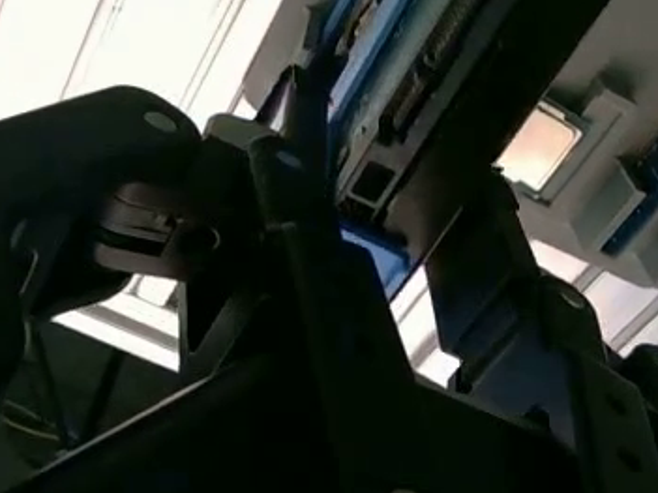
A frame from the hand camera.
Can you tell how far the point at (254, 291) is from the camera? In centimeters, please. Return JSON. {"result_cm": 9.5}
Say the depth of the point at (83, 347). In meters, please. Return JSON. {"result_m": 1.435}
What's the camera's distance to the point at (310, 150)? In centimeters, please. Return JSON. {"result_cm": 12.2}
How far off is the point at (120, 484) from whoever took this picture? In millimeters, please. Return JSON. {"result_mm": 65}
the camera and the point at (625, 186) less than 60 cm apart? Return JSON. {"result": true}
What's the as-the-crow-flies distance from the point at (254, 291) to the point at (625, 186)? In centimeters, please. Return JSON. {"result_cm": 23.3}
